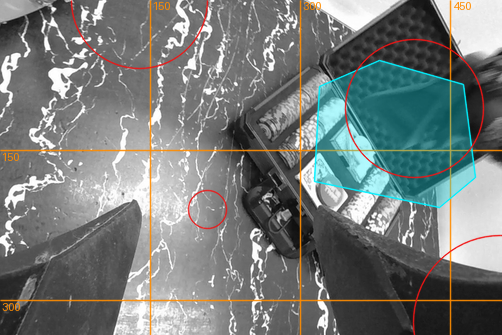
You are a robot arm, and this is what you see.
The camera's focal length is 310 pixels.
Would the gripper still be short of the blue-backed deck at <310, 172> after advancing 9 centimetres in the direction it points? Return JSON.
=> {"value": true}
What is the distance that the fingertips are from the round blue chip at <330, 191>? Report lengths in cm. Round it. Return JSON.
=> {"value_cm": 36}
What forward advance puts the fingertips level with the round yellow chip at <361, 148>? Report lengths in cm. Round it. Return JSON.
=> {"value_cm": 28}
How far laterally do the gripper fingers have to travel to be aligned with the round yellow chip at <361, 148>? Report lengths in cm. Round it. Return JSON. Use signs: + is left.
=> {"left_cm": -23}
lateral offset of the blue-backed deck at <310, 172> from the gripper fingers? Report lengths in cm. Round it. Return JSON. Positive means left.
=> {"left_cm": -13}
